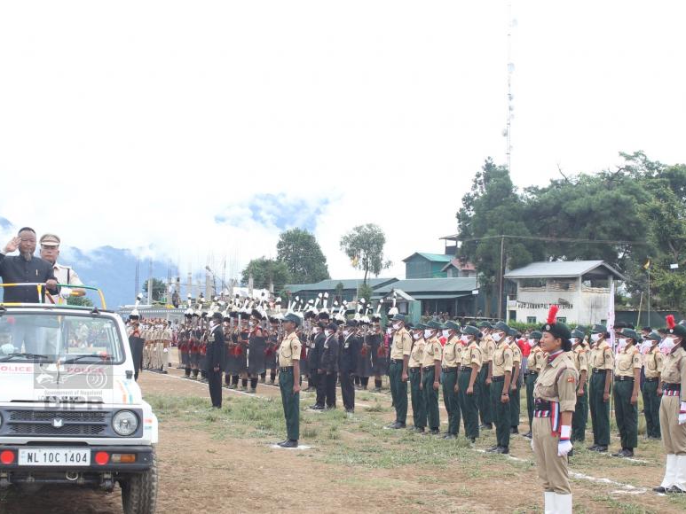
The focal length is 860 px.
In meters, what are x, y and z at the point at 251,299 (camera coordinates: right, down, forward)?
(-3.09, 1.43, 29.17)

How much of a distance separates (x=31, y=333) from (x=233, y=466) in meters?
3.82

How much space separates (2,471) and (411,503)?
4.11 metres

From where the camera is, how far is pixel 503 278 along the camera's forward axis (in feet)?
164

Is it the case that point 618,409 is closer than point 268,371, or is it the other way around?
point 618,409

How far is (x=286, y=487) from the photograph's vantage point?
31.2ft

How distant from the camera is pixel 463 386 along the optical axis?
45.7 ft

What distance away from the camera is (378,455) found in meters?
12.0

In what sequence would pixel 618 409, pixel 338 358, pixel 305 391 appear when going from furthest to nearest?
pixel 305 391
pixel 338 358
pixel 618 409

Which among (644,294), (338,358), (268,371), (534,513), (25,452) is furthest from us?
(644,294)

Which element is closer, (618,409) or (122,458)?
(122,458)

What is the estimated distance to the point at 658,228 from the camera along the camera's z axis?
52183 millimetres

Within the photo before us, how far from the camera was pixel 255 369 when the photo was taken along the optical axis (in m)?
22.1

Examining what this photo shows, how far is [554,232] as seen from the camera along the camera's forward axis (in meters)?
50.3

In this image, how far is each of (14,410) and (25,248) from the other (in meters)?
2.87

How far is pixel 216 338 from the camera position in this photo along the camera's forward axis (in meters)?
17.3

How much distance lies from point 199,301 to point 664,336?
19947 millimetres

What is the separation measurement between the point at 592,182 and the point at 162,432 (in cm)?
4247

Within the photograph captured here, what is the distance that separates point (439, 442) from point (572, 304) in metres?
35.2

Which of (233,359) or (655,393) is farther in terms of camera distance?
(233,359)

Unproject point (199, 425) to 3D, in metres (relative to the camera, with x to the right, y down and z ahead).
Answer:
(-2.46, 2.89, 14.75)

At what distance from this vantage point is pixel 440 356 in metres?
14.5

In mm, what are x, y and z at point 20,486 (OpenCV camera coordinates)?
(-2595, 1848, 6941)
